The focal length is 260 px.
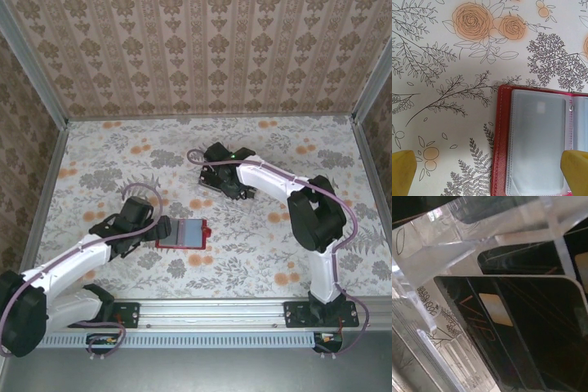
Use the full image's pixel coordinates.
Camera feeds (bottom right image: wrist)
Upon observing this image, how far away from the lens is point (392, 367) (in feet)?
0.441

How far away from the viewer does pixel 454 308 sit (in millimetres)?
138

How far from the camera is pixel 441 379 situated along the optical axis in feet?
0.496

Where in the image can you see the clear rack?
(445,254)

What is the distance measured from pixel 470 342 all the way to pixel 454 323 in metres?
0.016

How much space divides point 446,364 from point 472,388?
2.7 cm

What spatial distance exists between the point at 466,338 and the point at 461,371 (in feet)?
0.069

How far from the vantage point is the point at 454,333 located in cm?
14.9

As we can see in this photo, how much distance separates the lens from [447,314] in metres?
0.145

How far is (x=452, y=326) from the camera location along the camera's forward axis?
0.148 metres

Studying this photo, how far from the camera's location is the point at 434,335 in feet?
0.470

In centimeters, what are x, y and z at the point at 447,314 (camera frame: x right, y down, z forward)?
(-2.4, 1.1, 14.5)

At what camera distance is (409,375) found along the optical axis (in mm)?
140

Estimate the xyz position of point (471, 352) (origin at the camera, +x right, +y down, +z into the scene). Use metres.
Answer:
(-0.011, 0.036, 0.158)
